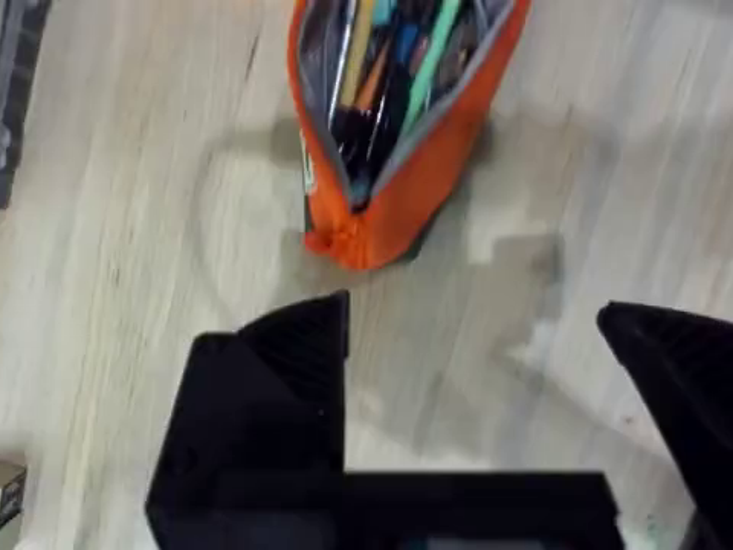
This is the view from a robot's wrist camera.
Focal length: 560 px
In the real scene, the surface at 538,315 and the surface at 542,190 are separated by 8.4cm, point to point.
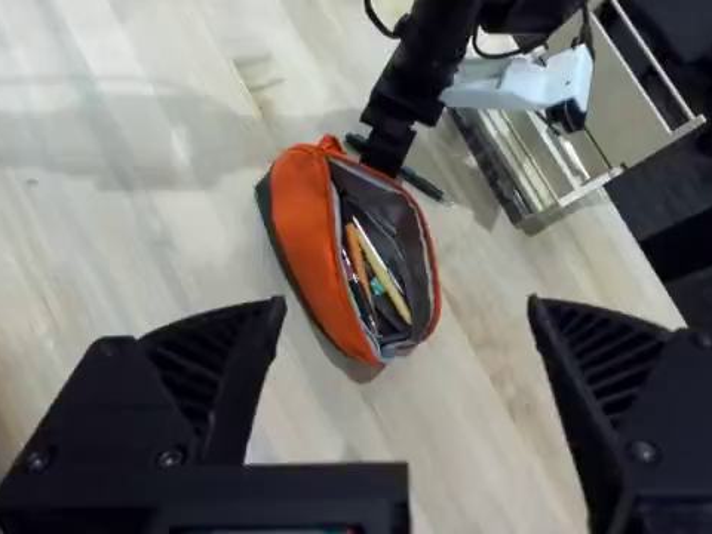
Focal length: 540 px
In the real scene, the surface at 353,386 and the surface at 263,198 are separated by 20.6cm, point to point.
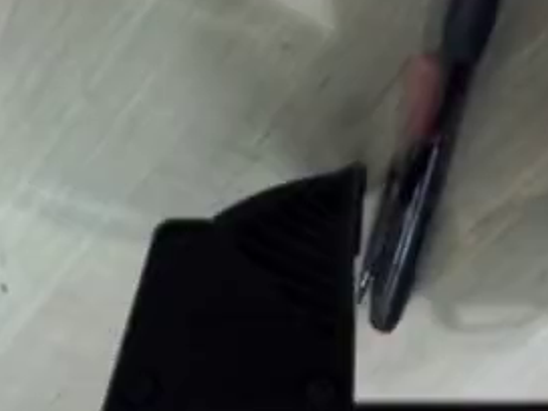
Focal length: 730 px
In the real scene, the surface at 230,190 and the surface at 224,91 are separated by 3.0cm, point to point.
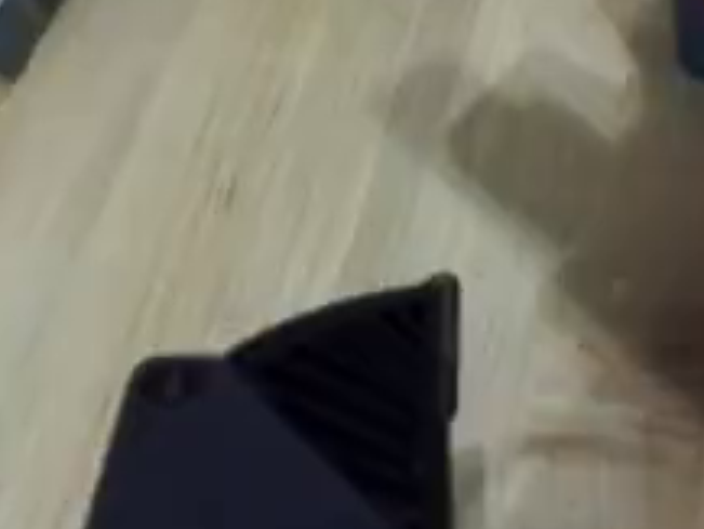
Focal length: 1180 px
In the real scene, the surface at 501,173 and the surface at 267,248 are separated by 6.9cm, point to point.
